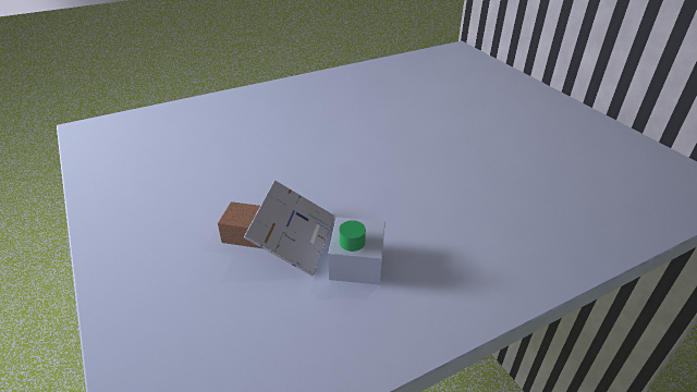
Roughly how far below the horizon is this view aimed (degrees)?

~38°.

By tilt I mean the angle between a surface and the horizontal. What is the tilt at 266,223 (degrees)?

~31°.

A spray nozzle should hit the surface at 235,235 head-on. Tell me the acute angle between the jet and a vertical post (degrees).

~90°.

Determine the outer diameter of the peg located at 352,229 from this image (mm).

~31 millimeters.

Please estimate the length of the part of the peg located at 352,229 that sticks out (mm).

~21 millimeters.

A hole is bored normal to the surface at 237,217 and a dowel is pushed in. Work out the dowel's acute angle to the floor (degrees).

~90°.

